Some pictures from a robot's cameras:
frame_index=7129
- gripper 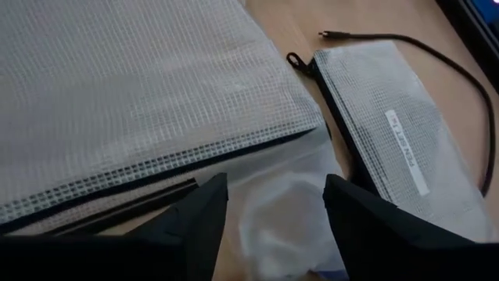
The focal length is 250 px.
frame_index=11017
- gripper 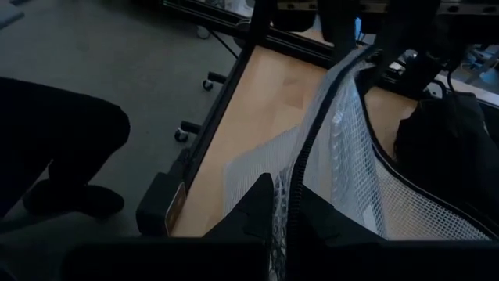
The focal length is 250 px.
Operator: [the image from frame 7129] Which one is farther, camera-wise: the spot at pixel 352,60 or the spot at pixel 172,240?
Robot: Comparing how far the spot at pixel 352,60 and the spot at pixel 172,240 are from the camera, the farther is the spot at pixel 352,60.
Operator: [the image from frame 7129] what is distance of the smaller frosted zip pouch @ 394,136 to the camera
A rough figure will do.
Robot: The z-distance from the camera to the smaller frosted zip pouch @ 394,136 is 228mm.
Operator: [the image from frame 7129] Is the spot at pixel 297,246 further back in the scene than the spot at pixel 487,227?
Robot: nope
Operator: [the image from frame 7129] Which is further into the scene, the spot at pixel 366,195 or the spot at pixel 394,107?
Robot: Between the spot at pixel 366,195 and the spot at pixel 394,107, the more distant from the lens is the spot at pixel 394,107.
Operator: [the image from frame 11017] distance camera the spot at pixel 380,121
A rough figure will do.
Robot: From where the picture was taken, the spot at pixel 380,121 is about 471mm away.
